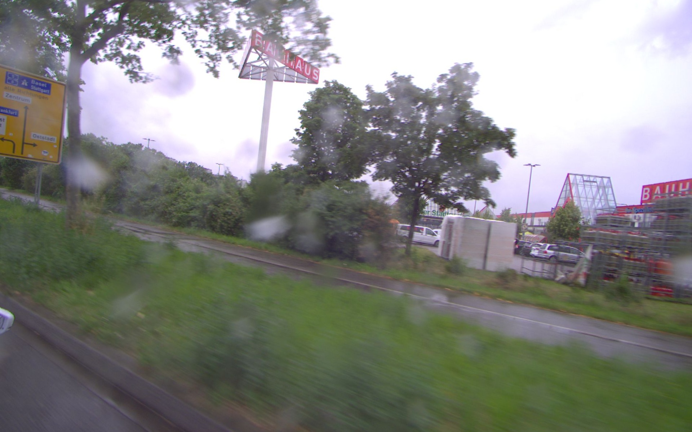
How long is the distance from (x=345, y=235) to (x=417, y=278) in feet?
12.3

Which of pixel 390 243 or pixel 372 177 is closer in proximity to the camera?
pixel 390 243

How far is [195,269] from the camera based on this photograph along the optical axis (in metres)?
6.31

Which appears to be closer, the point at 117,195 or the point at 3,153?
the point at 3,153

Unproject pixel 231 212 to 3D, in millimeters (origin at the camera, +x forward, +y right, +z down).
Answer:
(15765, -5164, -583)

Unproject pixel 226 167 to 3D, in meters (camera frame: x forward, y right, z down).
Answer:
(17.36, -5.91, -2.71)

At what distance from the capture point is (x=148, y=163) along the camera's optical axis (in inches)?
885

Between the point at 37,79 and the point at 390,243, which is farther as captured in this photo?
the point at 37,79

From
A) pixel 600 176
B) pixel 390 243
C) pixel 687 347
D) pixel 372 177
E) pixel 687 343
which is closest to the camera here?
pixel 687 347

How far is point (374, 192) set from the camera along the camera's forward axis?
1189 cm

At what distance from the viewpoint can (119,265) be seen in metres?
5.20

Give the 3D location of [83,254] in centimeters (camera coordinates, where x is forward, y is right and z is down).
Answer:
(507, -376, 39)

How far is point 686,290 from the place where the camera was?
14.5 metres

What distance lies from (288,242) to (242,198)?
14.8ft

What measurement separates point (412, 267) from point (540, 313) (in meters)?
4.25

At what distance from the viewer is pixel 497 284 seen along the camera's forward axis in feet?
33.6

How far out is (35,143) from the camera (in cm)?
1355

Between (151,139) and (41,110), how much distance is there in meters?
3.74

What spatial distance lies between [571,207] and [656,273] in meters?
28.8

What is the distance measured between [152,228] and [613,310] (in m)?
17.3

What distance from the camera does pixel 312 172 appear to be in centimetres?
2174

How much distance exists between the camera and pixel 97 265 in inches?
214

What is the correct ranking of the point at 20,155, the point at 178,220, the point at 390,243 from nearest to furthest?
the point at 390,243
the point at 20,155
the point at 178,220
